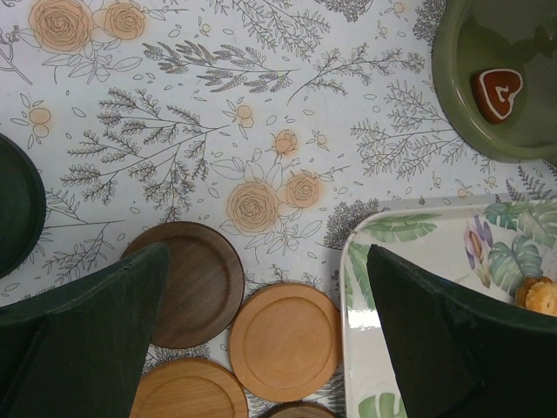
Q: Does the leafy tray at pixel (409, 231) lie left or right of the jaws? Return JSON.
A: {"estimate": "right"}
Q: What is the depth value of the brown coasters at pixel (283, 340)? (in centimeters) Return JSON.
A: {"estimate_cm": 25.5}
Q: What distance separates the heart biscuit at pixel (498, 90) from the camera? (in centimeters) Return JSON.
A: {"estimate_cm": 28.3}
